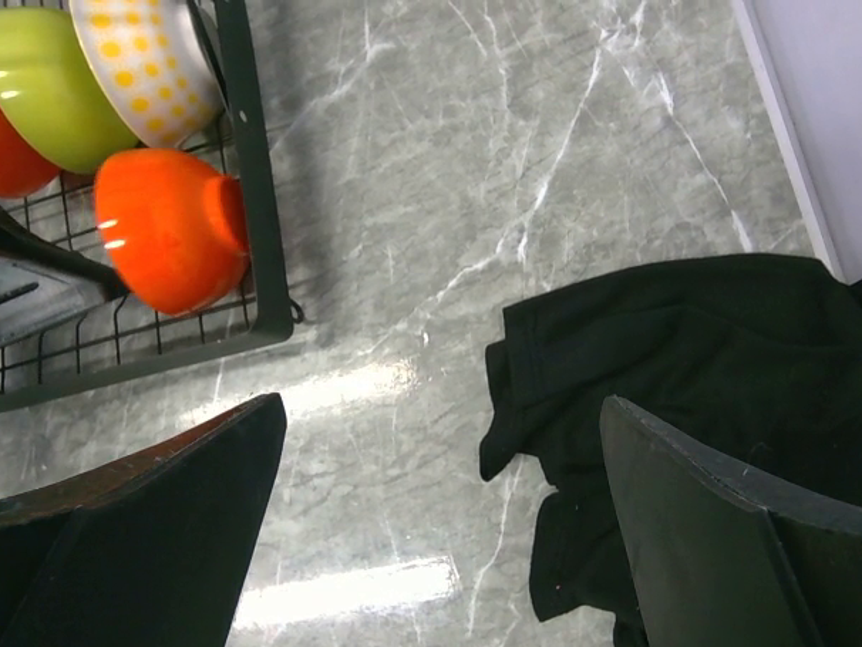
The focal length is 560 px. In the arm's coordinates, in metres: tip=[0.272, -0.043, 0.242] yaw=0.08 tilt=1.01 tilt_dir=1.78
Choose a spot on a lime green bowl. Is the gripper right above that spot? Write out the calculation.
Lime green bowl: at (47, 93)
Going straight down, the gripper lands at: (521, 407)
Gap right in the image ≈ -0.295 m
Gap up in the image ≈ 0.202 m
Image right, in the arm's axes = (cos(yaw), sin(yaw)) = (cos(0.08), sin(0.08)) = (0.997, 0.080)
Image up, in the arm's axes = (-sin(yaw), cos(yaw)) = (-0.080, 0.997)
Move = gap right · image right + gap up · image up = -0.295 · (0.997, 0.080) + 0.202 · (-0.080, 0.997) = (-0.310, 0.178) m
New position = tip + move = (0.272, -0.043) + (-0.310, 0.178) = (-0.038, 0.135) m
Length of the move = √((-0.310)² + 0.178²) = 0.357 m
Lined up (within 0.02 m)? 0.357 ≥ 0.02, so no
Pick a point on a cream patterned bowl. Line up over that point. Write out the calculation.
Cream patterned bowl: at (140, 43)
Going straight down, the gripper lands at: (521, 407)
Gap right in the image ≈ -0.221 m
Gap up in the image ≈ 0.221 m
Image right, in the arm's axes = (cos(yaw), sin(yaw)) = (cos(0.08), sin(0.08)) = (0.997, 0.080)
Image up, in the arm's axes = (-sin(yaw), cos(yaw)) = (-0.080, 0.997)
Move = gap right · image right + gap up · image up = -0.221 · (0.997, 0.080) + 0.221 · (-0.080, 0.997) = (-0.238, 0.203) m
New position = tip + move = (0.272, -0.043) + (-0.238, 0.203) = (0.034, 0.160) m
Length of the move = √((-0.238)² + 0.203²) = 0.313 m
Lined up already (within 0.02 m)? 0.313 ≥ 0.02, so no
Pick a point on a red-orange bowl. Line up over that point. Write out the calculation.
Red-orange bowl: at (171, 216)
Going straight down, the gripper lands at: (521, 407)
Gap right in the image ≈ -0.200 m
Gap up in the image ≈ 0.113 m
Image right, in the arm's axes = (cos(yaw), sin(yaw)) = (cos(0.08), sin(0.08)) = (0.997, 0.080)
Image up, in the arm's axes = (-sin(yaw), cos(yaw)) = (-0.080, 0.997)
Move = gap right · image right + gap up · image up = -0.200 · (0.997, 0.080) + 0.113 · (-0.080, 0.997) = (-0.208, 0.097) m
New position = tip + move = (0.272, -0.043) + (-0.208, 0.097) = (0.064, 0.054) m
Length of the move = √((-0.208)² + 0.097²) = 0.230 m
Lined up already (within 0.02 m)? 0.230 ≥ 0.02, so no
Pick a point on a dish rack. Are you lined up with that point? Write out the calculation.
Dish rack: at (121, 341)
Going straight down, the gripper lands at: (521, 407)
Gap right in the image ≈ -0.321 m
Gap up in the image ≈ 0.052 m
Image right, in the arm's axes = (cos(yaw), sin(yaw)) = (cos(0.08), sin(0.08)) = (0.997, 0.080)
Image up, in the arm's axes = (-sin(yaw), cos(yaw)) = (-0.080, 0.997)
Move = gap right · image right + gap up · image up = -0.321 · (0.997, 0.080) + 0.052 · (-0.080, 0.997) = (-0.324, 0.026) m
New position = tip + move = (0.272, -0.043) + (-0.324, 0.026) = (-0.052, -0.017) m
Length of the move = √((-0.324)² + 0.026²) = 0.325 m
Lined up (within 0.02 m)? 0.325 ≥ 0.02, so no
